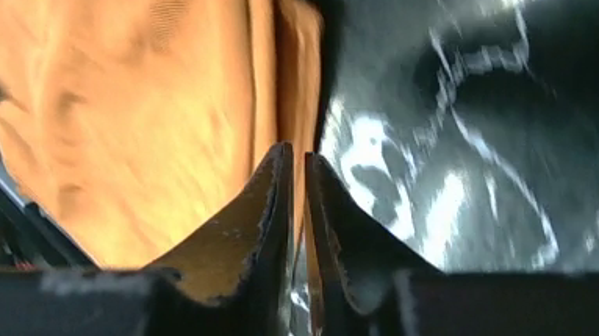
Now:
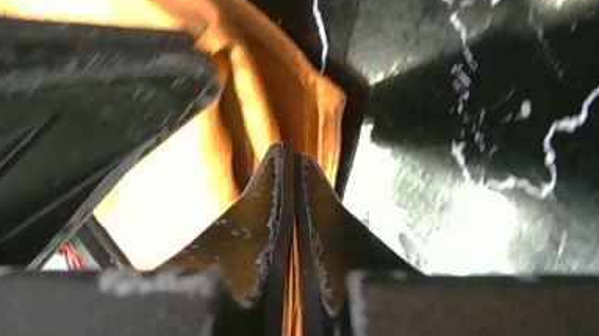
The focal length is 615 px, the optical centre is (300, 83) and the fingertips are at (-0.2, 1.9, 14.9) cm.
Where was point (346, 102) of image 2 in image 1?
[324, 24]
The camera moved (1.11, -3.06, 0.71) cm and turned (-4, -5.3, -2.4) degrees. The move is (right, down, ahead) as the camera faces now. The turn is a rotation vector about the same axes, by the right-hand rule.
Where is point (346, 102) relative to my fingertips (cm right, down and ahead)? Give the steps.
In image 1: (324, 24)
Lens distortion: small
Corrected for the turn = (324, 24) rotated by (4, 5.3, 2.4) degrees = (385, -18)
Shift in y = -18 − 102 = -120 px
Pixels from centre = -18 − 83 = -101 px
Depth = (focal length × move down − pixels from centre × move ahead) ÷ shift = (615 × (-3.06) − (-101) × 0.71) ÷ (-120) = (-1881.9 − (-71.71)) ÷ (-120) = -1810.19 ÷ (-120) = 15.1 cm
Right of the camera = (x − centre x) × depth ÷ focal length = (346 − 300) × 15.1 ÷ 615 = 1.1 cm
Down from the camera = (y − centre y) × depth ÷ focal length = (102 − 83) × 15.1 ÷ 615 = 0.5 cm
From the fingertips = (right, down, depth) − fingertips = (1.1, 0.5, 15.1) − (-0.2, 1.9, 14.9) = (1.3, -1.4, 0.2) cm
Between the fingers? maybe
